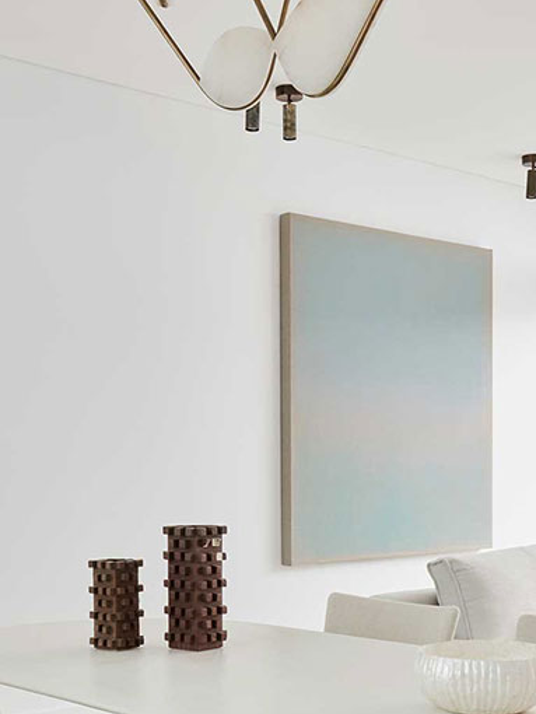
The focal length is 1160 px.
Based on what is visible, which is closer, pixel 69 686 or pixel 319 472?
pixel 69 686

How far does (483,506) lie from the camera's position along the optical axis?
20.8ft

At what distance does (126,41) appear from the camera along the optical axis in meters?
4.50

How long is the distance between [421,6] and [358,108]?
1263 mm

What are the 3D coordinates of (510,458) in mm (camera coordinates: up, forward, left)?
(-583, 6625, -1387)

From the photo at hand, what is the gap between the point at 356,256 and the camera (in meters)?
5.85

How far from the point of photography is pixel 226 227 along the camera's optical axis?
17.7ft

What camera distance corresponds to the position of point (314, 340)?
18.4 feet

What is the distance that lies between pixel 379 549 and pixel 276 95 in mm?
2311

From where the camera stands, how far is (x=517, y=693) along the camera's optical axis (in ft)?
6.50

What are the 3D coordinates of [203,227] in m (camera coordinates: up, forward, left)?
(0.57, 5.30, 0.29)

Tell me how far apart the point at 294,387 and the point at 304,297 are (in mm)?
440

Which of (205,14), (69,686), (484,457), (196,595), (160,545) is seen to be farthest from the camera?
(484,457)

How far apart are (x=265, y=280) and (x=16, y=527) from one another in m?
1.72

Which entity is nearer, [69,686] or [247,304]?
[69,686]

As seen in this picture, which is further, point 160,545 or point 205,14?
point 160,545

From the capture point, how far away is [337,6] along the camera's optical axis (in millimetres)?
2522

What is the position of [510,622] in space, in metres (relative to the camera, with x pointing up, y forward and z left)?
(-0.99, 4.28, -0.91)

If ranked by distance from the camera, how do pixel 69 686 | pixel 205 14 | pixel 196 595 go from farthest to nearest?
pixel 205 14
pixel 196 595
pixel 69 686

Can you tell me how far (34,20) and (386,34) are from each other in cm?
126

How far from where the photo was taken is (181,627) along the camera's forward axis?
2.77 m

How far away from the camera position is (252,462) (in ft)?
17.6

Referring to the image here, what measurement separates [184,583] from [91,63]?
2.64 m
